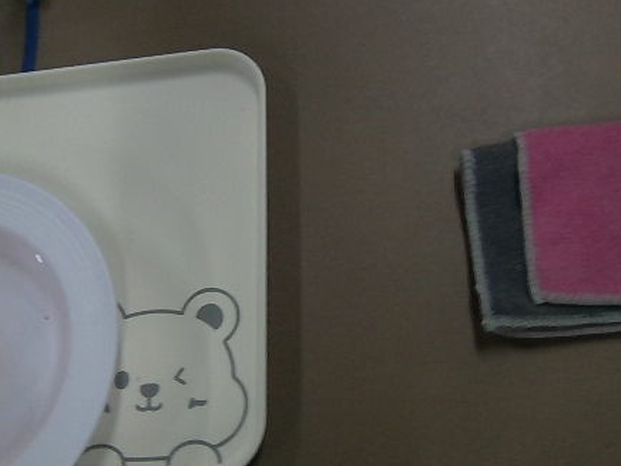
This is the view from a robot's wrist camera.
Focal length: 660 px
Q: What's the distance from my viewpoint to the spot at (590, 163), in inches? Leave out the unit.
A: 14.7
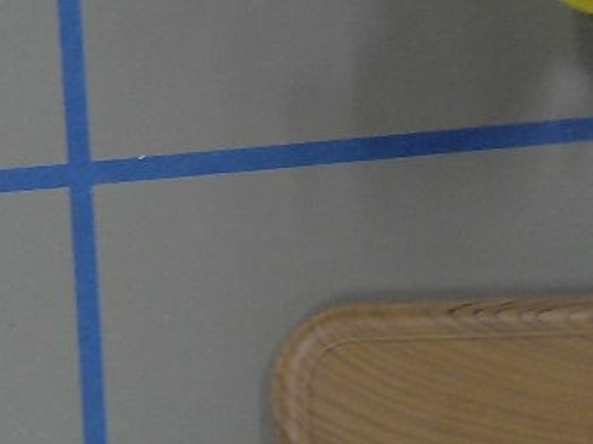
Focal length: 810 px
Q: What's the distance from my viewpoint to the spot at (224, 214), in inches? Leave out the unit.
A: 13.7
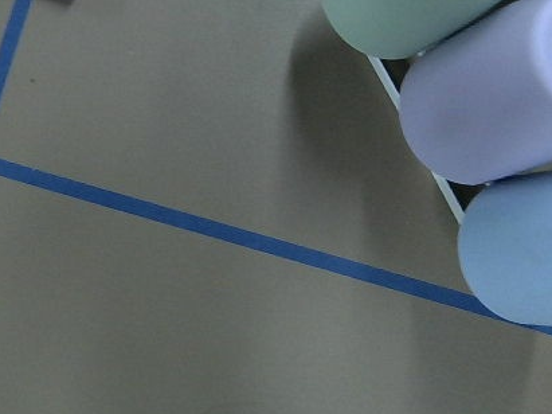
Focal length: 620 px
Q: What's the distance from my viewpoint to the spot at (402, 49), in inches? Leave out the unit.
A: 12.1
